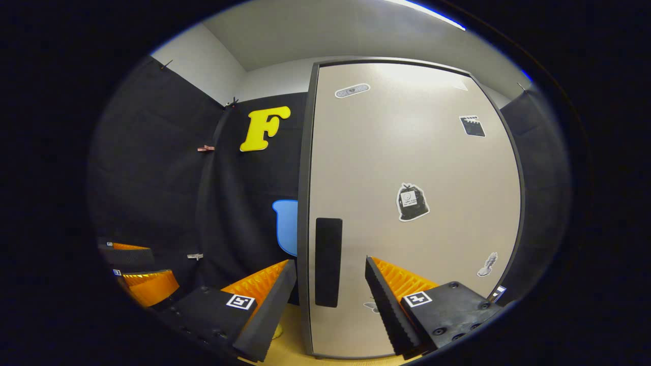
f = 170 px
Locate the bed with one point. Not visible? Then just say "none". none
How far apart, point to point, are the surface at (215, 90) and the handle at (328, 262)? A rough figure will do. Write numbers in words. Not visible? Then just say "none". one hundred twenty-nine centimetres
